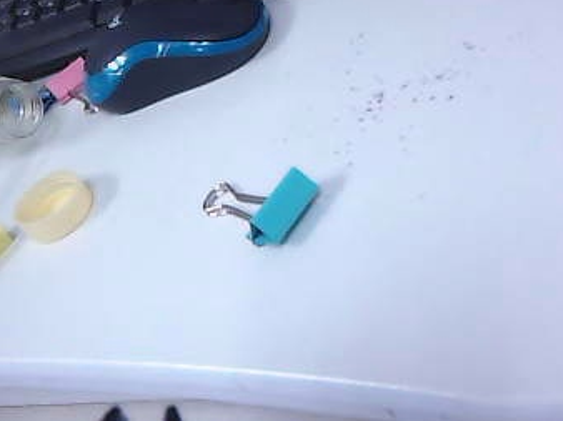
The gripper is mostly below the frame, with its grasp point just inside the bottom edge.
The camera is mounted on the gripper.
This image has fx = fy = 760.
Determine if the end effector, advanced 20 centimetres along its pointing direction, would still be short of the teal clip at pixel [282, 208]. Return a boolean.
False
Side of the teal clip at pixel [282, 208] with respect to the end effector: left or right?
Right.
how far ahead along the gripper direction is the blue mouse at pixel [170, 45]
0.249 metres.
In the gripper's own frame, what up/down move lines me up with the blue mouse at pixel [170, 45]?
Down: 0.068 metres.
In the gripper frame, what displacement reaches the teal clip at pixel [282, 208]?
Right: 0.027 metres, down: 0.071 metres, forward: 0.134 metres.
